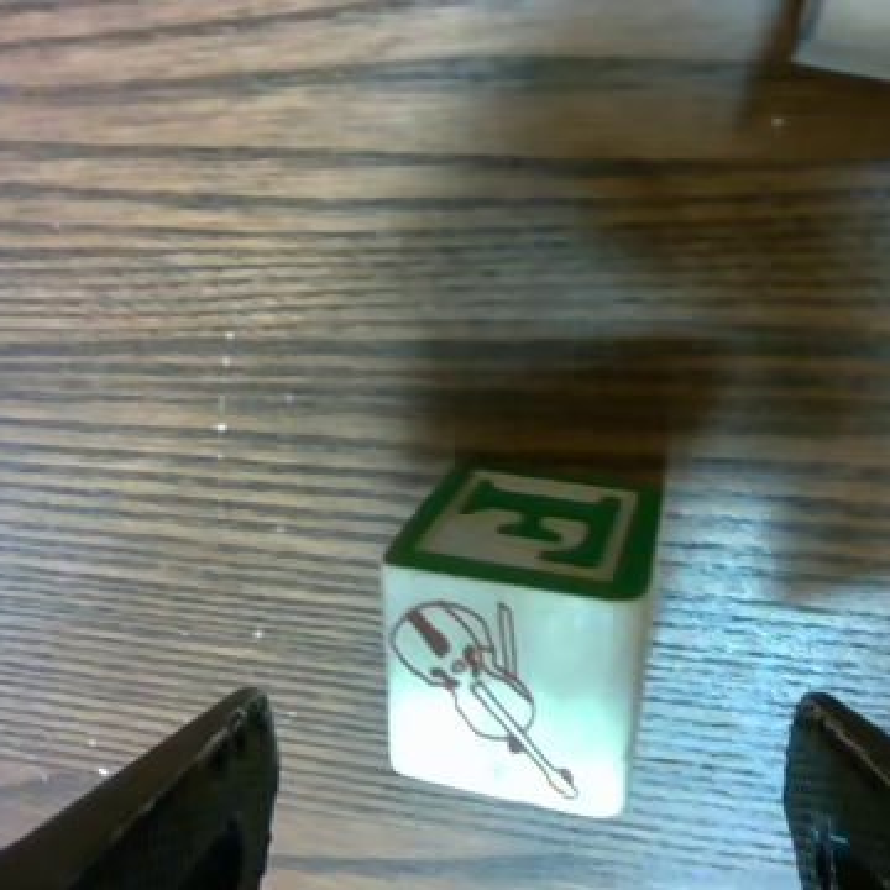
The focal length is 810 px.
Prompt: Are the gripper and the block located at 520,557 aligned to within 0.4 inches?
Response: no

